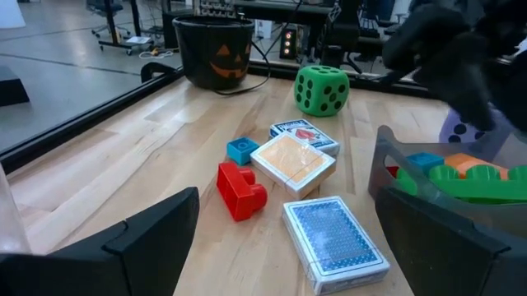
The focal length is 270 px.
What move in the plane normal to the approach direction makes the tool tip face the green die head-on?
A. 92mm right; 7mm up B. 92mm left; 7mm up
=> A.
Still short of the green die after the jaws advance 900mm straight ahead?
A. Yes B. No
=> B.
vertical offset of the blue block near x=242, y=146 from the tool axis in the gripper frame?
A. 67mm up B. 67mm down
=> B.
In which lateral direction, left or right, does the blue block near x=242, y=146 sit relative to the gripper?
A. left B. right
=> A.
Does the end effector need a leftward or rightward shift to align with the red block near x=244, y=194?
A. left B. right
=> A.
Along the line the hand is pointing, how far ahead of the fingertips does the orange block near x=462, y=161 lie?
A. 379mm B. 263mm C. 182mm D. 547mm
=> C.
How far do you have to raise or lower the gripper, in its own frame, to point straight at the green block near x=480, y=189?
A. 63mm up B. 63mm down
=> B.
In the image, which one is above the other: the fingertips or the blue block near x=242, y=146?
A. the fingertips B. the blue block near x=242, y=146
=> B.
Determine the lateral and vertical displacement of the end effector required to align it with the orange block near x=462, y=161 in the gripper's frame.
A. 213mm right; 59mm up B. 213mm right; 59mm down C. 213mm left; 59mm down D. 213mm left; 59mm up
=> B.
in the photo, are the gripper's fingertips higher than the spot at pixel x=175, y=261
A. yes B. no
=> A.
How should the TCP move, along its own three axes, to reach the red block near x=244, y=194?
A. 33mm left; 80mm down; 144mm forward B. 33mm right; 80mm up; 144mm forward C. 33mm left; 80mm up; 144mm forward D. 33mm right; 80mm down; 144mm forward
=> A.
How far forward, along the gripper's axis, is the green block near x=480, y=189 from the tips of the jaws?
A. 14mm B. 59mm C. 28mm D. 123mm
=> D.
